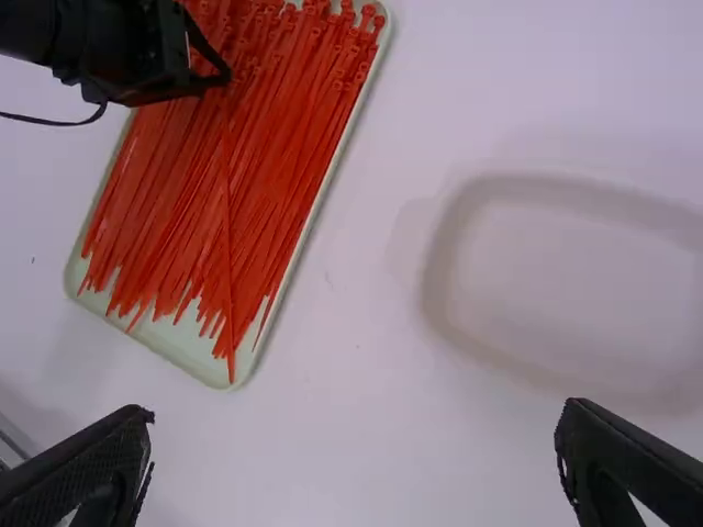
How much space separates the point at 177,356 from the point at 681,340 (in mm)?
398

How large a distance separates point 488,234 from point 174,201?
0.991ft

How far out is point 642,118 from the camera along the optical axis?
29.9cm

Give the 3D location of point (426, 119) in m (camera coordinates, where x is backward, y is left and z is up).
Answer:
(-0.357, -0.061, 0.124)

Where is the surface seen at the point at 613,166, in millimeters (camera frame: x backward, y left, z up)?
(-301, -184, 72)

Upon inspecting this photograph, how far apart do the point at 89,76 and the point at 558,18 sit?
0.349 metres

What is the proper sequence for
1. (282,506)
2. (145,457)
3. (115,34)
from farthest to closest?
(282,506) > (115,34) > (145,457)

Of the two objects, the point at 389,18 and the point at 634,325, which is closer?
the point at 634,325

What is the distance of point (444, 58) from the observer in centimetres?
36.0

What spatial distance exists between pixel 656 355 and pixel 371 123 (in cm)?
27.3

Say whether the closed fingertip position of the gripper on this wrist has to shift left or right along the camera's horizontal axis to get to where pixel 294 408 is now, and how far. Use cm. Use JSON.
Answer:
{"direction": "left", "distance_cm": 4.9}

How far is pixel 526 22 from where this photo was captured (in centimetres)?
34.0

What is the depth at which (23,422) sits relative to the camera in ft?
1.539

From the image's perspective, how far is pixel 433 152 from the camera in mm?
350

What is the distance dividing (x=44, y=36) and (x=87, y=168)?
26.9cm

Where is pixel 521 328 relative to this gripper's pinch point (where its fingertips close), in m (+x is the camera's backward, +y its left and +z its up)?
(-0.209, -0.118, -0.008)

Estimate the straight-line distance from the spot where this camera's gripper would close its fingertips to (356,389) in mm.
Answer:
255

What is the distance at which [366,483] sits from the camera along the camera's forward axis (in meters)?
0.327

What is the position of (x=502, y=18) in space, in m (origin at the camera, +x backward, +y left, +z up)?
(-0.348, -0.122, 0.204)

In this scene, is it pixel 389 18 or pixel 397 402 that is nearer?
pixel 397 402

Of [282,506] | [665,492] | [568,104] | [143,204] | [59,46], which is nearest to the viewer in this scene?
[665,492]

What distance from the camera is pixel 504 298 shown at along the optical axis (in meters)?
0.311

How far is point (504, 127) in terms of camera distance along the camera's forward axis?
0.333 meters

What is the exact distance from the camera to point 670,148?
0.952 ft

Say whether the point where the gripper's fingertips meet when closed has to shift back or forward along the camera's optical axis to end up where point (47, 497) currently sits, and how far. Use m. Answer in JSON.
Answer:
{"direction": "back", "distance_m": 0.030}

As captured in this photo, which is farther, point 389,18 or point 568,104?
point 389,18

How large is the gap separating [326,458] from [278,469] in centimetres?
4.5
